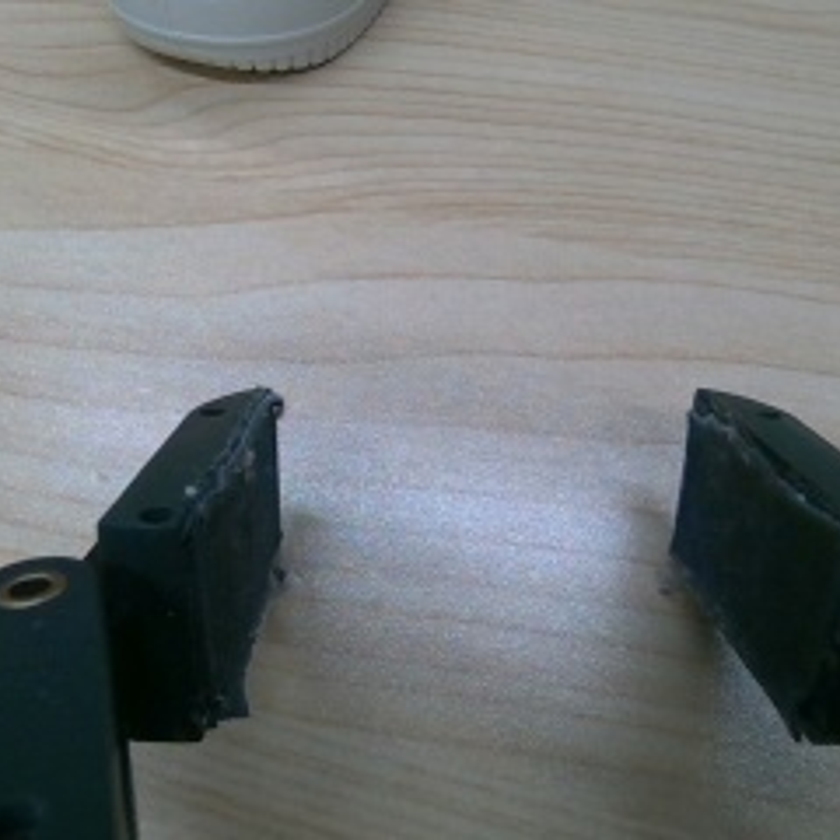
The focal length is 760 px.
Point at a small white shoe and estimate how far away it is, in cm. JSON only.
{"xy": [267, 36], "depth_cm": 15.0}
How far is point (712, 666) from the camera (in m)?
0.101
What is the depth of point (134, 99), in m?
0.154
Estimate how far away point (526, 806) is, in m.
0.093
